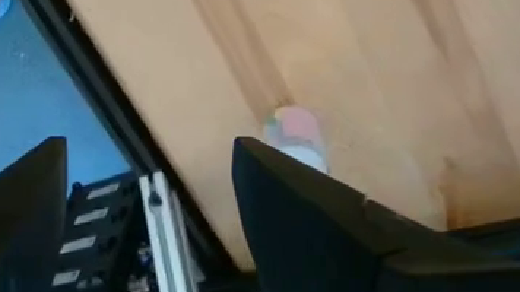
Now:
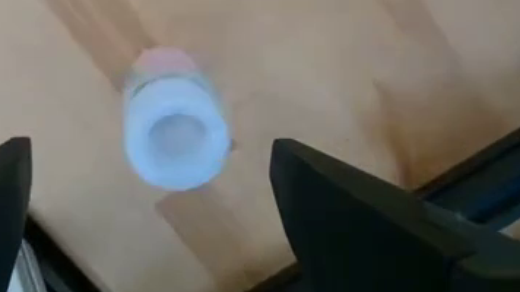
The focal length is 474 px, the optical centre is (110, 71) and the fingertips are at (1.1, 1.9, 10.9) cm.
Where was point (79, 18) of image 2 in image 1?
[245, 75]
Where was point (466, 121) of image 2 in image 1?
[510, 196]
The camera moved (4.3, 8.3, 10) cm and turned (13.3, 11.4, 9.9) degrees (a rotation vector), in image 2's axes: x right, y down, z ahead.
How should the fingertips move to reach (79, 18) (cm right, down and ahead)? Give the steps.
Same point in image 1: (245, 75)
Lens distortion: small
Without the rotation = (245, 75) rotated by (-13.3, -11.4, -9.9) degrees = (158, 170)
Shift in y = 170 - 18 = 152 px
Pixels from centre = 170 - 71 = 99 px
Depth = (focal length * move down - pixels from centre * move ahead) / shift = (474 * 8.3 - 99 * 10) / 152 = (3934.2 - 990) / 152 = 2944.2 / 152 = 19.4 cm
Right of the camera = (x - centre x) * depth / focal length = (79 - 110) * 19.4 / 474 = -1.3 cm
Down from the camera = (y - centre y) * depth / focal length = (18 - 71) * 19.4 / 474 = -2.2 cm
Offset = (right, down, depth) - fingertips = (-1.3, -2.2, 19.4) - (1.1, 1.9, 10.9) = (-2.4, -4.1, 8.5) cm
Is that point where the fingertips would close? no
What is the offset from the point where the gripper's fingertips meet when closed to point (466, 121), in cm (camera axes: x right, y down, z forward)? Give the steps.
Same point in image 1: (510, 196)
Lens distortion: small
Without the rotation = (510, 196) rotated by (-13.3, -11.4, -9.9) degrees = (413, 235)
Shift in y = 235 - 121 = 114 px
Pixels from centre = 235 - 71 = 164 px
Depth = (focal length * move down - pixels from centre * move ahead) / shift = (474 * 8.3 - 164 * 10) / 114 = (3934.2 - 1640) / 114 = 2294.2 / 114 = 20.1 cm
Right of the camera: about 15.4 cm
Down from the camera: about 2.2 cm
Offset = (right, down, depth) - fingertips = (15.4, 2.2, 20.1) - (1.1, 1.9, 10.9) = (14.3, 0.3, 9.2) cm
Is that point where the fingertips would close? no
